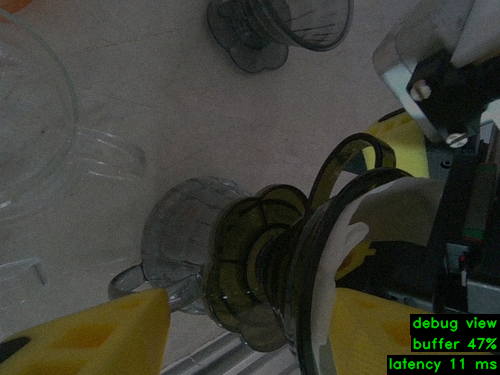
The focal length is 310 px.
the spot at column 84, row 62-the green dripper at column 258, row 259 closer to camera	the green dripper at column 258, row 259
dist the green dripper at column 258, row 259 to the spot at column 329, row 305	78 millimetres
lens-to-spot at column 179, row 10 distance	255 millimetres
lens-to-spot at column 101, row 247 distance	219 millimetres
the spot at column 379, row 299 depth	80 millimetres
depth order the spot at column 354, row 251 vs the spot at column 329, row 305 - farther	the spot at column 354, row 251
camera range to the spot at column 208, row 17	259 millimetres
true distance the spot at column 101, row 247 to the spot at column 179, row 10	201 millimetres
